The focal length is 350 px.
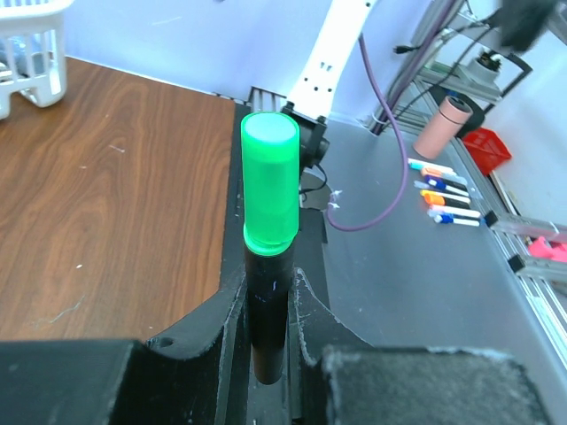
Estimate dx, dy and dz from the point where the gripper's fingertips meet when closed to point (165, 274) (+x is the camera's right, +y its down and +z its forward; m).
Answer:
(-0.144, 0.049, 0.274)

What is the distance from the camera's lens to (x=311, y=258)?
0.507 meters

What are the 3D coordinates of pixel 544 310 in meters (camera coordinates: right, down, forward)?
(0.458, 0.170, 0.612)

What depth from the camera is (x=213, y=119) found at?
2.179 ft

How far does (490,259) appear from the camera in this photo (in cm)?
65.6

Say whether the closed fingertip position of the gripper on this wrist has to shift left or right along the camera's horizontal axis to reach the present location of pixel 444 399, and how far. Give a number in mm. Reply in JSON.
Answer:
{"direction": "right", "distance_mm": 22}

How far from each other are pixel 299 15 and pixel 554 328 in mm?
735

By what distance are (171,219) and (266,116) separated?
1.378ft

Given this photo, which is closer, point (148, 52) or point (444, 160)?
point (148, 52)

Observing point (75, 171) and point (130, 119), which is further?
point (130, 119)

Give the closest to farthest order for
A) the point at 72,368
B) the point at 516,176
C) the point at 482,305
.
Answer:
the point at 72,368, the point at 482,305, the point at 516,176

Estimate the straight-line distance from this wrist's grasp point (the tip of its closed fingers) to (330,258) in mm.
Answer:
382

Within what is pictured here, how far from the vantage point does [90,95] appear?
23.24 inches

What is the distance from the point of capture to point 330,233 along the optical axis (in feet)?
1.824

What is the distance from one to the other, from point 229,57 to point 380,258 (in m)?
0.512

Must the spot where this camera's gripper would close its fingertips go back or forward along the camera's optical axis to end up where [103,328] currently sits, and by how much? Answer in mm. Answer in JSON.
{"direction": "forward", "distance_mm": 211}

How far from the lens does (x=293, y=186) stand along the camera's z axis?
0.095 meters

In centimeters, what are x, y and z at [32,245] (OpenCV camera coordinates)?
(-29.4, 3.5, 39.0)

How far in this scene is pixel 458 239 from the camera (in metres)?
0.661

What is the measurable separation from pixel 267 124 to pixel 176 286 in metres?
0.370

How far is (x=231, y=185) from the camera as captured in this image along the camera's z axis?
56.3cm

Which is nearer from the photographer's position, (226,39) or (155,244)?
(155,244)

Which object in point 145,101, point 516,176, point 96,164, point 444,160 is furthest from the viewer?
point 516,176

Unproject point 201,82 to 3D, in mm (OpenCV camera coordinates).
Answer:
(-193, -292, 757)

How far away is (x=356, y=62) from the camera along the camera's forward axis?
2.398ft

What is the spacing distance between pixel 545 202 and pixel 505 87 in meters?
0.972

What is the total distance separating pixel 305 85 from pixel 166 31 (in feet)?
1.274
